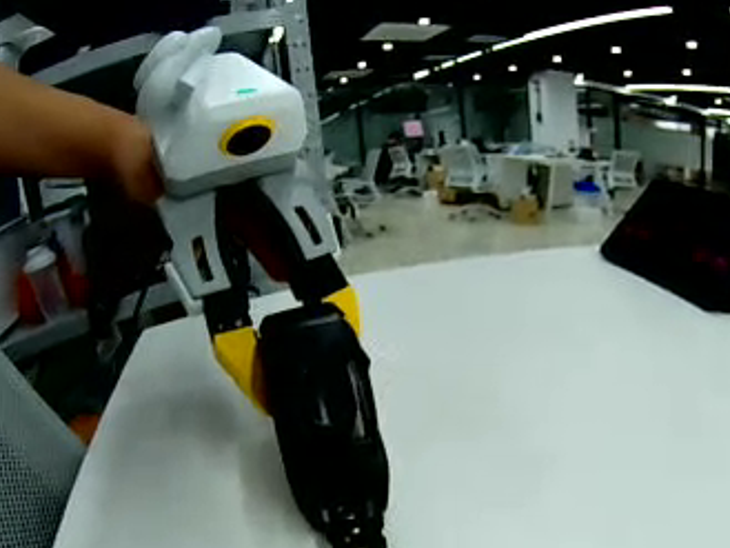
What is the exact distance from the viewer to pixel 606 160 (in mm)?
4590

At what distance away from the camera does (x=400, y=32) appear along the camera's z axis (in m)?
4.66

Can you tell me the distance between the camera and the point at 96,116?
0.28 m

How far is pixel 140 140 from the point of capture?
0.874 feet

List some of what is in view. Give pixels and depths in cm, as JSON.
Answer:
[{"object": "hair clipper", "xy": [325, 424], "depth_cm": 17.6}]

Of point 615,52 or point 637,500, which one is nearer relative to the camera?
point 637,500

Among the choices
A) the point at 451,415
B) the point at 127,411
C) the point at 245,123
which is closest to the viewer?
the point at 245,123

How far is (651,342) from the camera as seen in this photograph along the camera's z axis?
326 mm

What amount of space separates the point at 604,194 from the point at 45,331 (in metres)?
4.82

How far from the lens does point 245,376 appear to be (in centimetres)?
22.3

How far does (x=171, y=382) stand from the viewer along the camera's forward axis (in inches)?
13.54

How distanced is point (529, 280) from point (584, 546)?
36.0cm

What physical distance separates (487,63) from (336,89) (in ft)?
6.04

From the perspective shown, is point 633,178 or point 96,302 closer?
point 96,302

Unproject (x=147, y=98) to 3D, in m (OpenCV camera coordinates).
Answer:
(-0.107, -0.095, 0.209)

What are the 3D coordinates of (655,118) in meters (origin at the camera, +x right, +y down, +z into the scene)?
(3.347, -2.121, 4.695)

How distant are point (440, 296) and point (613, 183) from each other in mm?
4946

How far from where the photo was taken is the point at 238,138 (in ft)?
0.71
